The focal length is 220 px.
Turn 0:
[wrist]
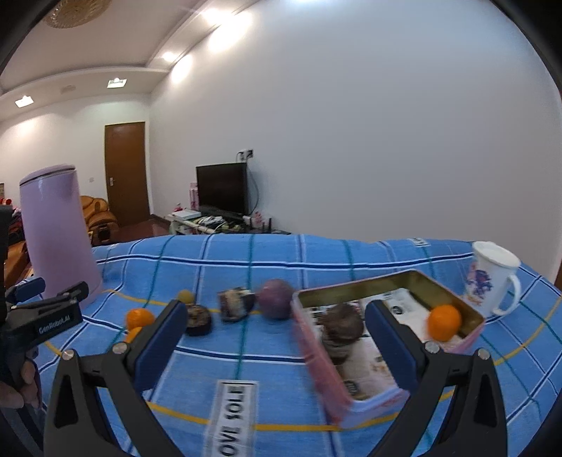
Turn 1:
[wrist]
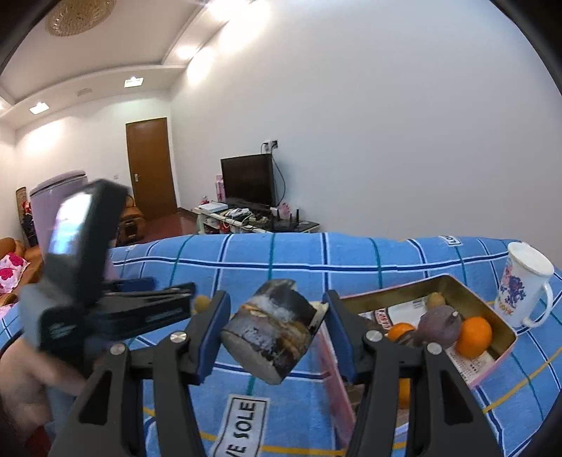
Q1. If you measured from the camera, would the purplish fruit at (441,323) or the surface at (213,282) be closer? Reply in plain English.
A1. That would be the purplish fruit at (441,323).

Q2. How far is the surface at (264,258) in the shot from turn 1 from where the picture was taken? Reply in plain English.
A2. It's roughly 312 mm from the lens.

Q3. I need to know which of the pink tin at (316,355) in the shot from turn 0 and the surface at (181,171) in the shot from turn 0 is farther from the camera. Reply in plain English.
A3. The surface at (181,171) in the shot from turn 0 is deeper.

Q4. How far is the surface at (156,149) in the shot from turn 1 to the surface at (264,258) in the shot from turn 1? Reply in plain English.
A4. The distance is about 4443 mm.

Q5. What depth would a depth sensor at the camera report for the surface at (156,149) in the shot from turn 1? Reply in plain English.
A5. Approximately 3586 mm.

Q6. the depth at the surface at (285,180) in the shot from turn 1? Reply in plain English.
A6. Roughly 1723 mm.

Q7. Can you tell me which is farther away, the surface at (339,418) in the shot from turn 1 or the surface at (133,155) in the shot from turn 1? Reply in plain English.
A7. My answer is the surface at (133,155) in the shot from turn 1.

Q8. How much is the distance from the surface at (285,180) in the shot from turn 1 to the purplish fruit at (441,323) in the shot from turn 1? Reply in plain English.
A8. That's roughly 1679 mm.

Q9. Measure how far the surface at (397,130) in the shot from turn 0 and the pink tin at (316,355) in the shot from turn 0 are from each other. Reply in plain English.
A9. approx 1236 mm

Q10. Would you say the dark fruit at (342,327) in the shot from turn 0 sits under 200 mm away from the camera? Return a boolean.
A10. True

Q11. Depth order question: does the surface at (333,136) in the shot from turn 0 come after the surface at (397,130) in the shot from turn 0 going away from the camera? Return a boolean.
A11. True

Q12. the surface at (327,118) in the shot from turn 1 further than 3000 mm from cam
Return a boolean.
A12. False

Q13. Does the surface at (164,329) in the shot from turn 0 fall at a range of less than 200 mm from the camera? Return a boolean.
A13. True

